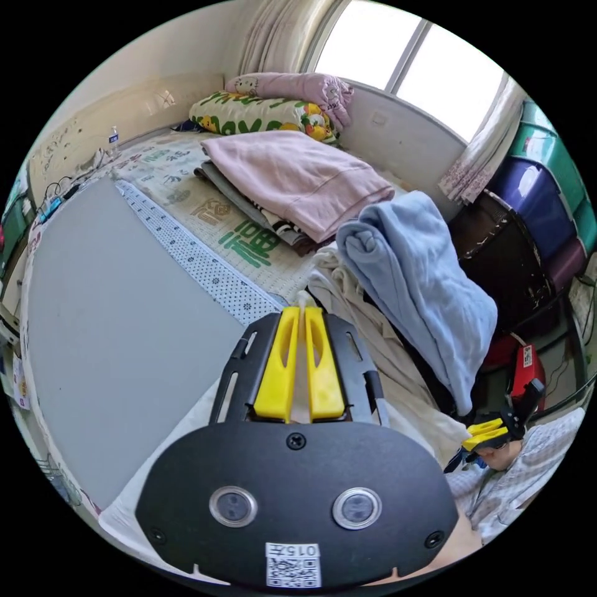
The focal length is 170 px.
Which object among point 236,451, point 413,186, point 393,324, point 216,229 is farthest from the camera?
point 413,186

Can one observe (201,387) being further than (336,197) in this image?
No

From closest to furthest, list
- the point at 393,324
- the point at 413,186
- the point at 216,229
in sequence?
the point at 393,324 < the point at 216,229 < the point at 413,186

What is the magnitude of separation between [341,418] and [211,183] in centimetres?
59.2

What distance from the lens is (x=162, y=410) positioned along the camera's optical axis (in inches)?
5.76

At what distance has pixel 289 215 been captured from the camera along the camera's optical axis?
30.6 centimetres

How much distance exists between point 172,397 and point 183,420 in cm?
3.1

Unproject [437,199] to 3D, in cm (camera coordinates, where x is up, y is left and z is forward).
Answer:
(83.4, -108.2, 97.8)

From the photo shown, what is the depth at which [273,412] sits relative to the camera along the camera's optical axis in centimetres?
6.0

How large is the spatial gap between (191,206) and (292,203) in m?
0.27

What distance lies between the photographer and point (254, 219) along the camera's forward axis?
0.33 meters

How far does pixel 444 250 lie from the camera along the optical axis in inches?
10.15

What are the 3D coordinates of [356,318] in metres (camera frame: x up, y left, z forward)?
(-0.022, -0.089, 0.276)

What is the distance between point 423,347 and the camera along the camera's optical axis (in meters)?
0.23

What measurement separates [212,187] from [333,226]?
361 mm

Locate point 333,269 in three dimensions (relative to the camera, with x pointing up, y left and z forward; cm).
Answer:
(5.8, -5.2, 28.0)

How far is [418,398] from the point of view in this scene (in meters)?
0.24

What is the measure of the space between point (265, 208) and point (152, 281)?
0.25m

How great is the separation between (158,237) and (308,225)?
12.35 inches

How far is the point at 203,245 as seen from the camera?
29.5cm

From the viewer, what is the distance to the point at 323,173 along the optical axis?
0.34m

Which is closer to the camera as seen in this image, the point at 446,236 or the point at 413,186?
the point at 446,236

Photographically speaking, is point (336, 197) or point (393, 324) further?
point (336, 197)
